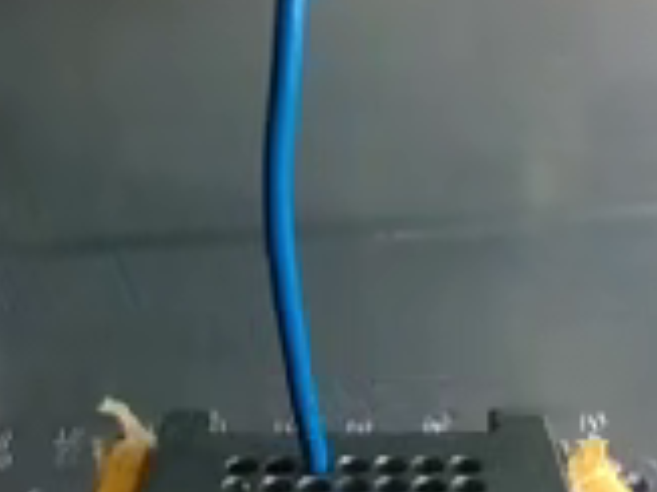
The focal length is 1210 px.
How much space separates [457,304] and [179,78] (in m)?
0.089

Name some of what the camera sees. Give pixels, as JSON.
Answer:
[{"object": "blue cable", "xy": [284, 159]}]

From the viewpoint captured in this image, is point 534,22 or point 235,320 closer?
point 534,22

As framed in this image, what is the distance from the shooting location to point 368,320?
0.309m

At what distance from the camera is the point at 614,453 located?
12.06 inches

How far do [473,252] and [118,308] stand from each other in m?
0.093

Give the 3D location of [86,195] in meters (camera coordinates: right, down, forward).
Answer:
(-0.062, -0.013, 0.313)

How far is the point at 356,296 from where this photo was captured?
0.308 meters

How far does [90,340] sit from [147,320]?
0.017m

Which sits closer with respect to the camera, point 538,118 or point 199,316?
point 538,118

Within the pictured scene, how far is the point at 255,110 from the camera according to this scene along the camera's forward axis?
0.995 feet

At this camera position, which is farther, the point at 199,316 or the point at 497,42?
the point at 199,316

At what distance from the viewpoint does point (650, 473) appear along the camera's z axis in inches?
12.04

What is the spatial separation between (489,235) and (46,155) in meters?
0.115

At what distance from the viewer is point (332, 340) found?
12.24 inches

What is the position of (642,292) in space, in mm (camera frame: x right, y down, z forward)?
(77, 11, 298)

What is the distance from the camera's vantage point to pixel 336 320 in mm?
310

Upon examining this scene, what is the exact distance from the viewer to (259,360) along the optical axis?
0.314 metres
